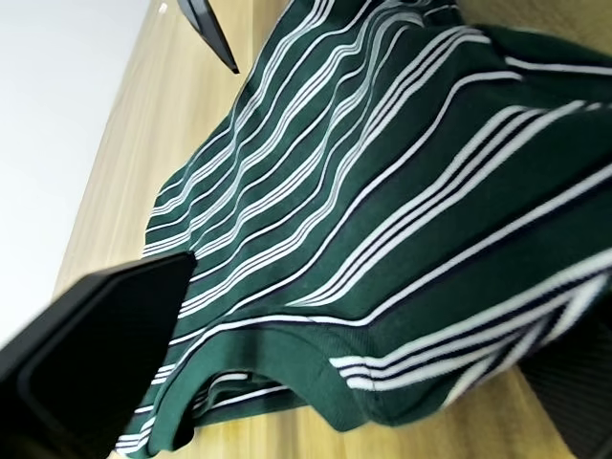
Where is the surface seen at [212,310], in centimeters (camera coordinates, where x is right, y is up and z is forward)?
(-6.1, -3.9, 17.3)

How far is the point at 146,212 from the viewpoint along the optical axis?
1.020 ft

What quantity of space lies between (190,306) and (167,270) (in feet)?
0.41

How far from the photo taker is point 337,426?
95mm

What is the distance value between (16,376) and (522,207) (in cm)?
9.7

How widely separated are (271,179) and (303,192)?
0.04 metres

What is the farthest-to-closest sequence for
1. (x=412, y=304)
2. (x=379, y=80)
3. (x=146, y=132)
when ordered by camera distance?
(x=146, y=132) > (x=379, y=80) > (x=412, y=304)

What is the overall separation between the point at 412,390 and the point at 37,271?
0.68 m

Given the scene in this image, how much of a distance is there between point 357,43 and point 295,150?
6.7 centimetres

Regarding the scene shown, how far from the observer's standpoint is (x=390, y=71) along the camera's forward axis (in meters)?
0.12

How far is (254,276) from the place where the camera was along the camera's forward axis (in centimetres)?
15.8

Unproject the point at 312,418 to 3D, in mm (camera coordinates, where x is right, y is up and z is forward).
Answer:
(-1, -67, 113)

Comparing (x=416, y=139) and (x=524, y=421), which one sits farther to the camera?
(x=416, y=139)

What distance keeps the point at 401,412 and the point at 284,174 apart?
13.6 cm

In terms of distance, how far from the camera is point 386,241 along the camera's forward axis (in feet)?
0.32

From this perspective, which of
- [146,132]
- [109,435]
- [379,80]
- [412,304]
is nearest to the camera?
[109,435]

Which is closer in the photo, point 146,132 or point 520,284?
point 520,284

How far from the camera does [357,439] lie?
0.329ft

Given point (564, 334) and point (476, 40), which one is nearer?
point (564, 334)

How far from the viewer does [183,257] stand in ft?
0.28

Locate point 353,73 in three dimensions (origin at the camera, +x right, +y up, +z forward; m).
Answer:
(0.021, 0.093, 0.156)

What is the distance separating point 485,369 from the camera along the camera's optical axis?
6.9 cm

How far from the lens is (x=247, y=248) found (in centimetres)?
17.3
